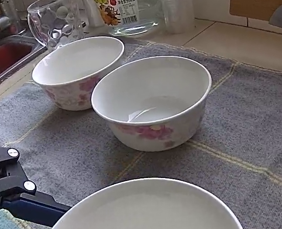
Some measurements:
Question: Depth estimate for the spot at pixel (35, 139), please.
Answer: Looks like 35.2 cm.

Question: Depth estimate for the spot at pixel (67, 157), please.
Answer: Looks like 31.8 cm.

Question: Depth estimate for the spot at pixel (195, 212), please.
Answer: Looks like 15.4 cm.

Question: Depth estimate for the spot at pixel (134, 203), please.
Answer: Looks like 16.8 cm.

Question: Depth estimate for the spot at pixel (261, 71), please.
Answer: Looks like 37.4 cm.

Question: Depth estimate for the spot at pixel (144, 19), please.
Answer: Looks like 51.3 cm.

